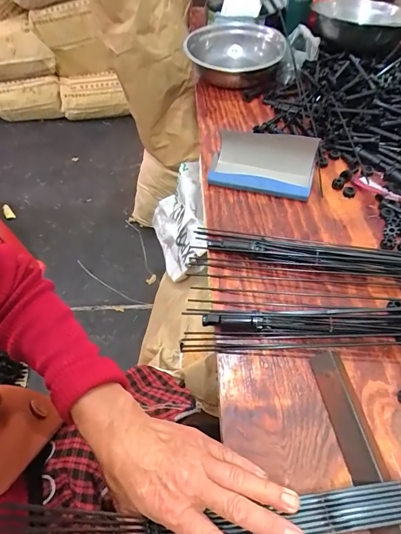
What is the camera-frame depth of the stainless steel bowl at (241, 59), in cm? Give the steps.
Edges: (183, 49), (286, 49)
Physical size across the line of sight ≈ 24.5 cm
Size in pixels = 286 - 183 = 103 px
Focal length ≈ 350 px
Depth = focal length * physical size / size in pixels = 350 * 24.5 / 103 = 83.3 cm
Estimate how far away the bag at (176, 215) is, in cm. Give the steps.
Edges: (181, 163), (191, 274)
Physical size across the line of sight ≈ 34.1 cm
Size in pixels = sqrt((191 - 181)^2 + (274 - 163)^2) = 111 px
Depth = focal length * physical size / size in pixels = 350 * 34.1 / 111 = 107.5 cm
